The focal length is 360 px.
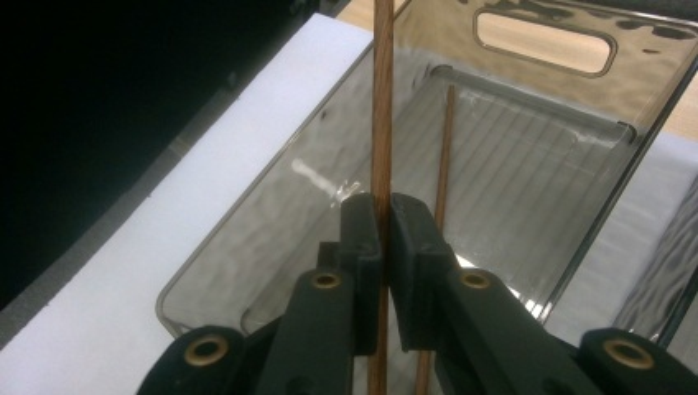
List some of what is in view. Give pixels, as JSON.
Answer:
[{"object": "chopstick", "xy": [381, 124]}]

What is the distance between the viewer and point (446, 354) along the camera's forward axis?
0.066 metres

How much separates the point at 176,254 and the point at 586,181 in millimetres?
300

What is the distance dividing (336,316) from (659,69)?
0.761 ft

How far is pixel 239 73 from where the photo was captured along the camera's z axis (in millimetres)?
1311

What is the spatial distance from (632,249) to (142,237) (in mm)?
355

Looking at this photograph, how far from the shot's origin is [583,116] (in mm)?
237

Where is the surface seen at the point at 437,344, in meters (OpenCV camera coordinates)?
(0.018, 0.029, 0.071)

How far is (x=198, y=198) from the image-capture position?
0.311 m

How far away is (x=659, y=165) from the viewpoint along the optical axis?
211 millimetres

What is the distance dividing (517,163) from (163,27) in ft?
3.714

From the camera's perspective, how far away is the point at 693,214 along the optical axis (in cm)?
17.4

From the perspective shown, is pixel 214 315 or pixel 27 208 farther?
pixel 27 208

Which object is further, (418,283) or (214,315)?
(214,315)

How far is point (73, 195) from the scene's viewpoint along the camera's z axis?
105.9 cm

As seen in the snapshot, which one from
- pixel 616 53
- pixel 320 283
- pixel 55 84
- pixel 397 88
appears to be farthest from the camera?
pixel 55 84

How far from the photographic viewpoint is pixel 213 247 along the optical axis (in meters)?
0.198

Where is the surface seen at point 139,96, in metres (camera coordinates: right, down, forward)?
(-0.631, -0.305, 1.071)
